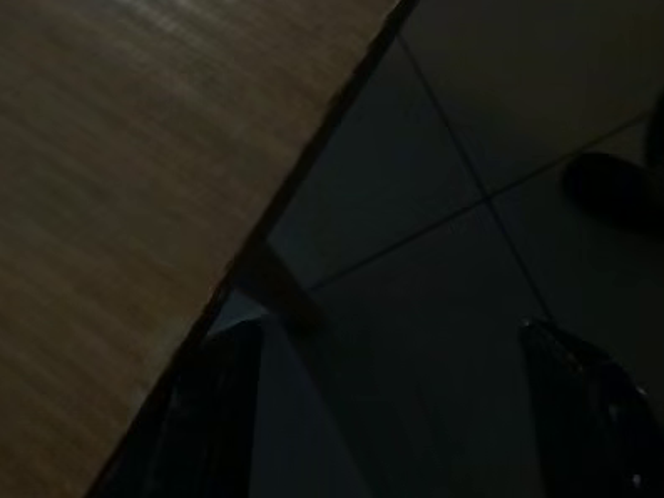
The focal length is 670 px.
The surface at (97,104) appears at a camera distance of 11 centimeters.
The vector from the surface at (101,363) to the surface at (97,104) has a length of 4 centimeters.
As for the surface at (112,358) and the surface at (321,268), the farther away is the surface at (321,268).
The distance from the camera to the surface at (318,126) is 11 centimeters.
The z-distance from the camera to the surface at (20,463) is 10 centimeters.
In this image, the depth of the surface at (19,393) is roughly 10 centimeters.
The image puts the surface at (101,363) at a depth of 10 centimeters.
The distance separating the surface at (20,463) and the surface at (318,126) is roughly 7 centimeters.
